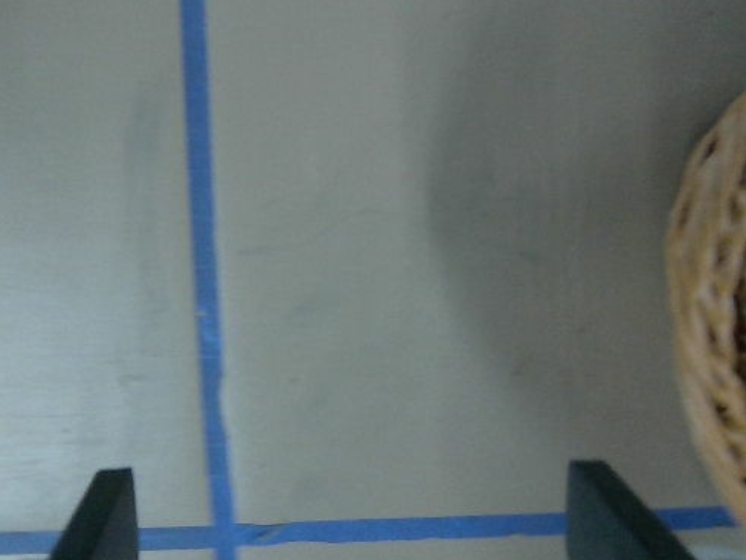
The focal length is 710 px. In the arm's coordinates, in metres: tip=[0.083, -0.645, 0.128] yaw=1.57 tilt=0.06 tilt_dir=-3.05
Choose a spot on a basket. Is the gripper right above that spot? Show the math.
Basket: at (723, 235)
Going straight down, the gripper lands at: (327, 357)
Gap right in the image: about 0.116 m
Gap up in the image: about 0.052 m
Image right, in the arm's axes = (cos(yaw), sin(yaw)) = (cos(1.57), sin(1.57)) = (0.001, 1.000)
Image up, in the arm's axes = (-sin(yaw), cos(yaw)) = (-1.000, 0.001)
Move = gap right * image right + gap up * image up = 0.116 * (0.001, 1.000) + 0.052 * (-1.000, 0.001) = (-0.052, 0.116) m
New position = tip + move = (0.083, -0.645) + (-0.052, 0.116) = (0.031, -0.529) m
Length of the move = sqrt((-0.052)^2 + 0.116^2) = 0.127 m
Lined up (within 0.02 m)? 0.127 >= 0.02, so no
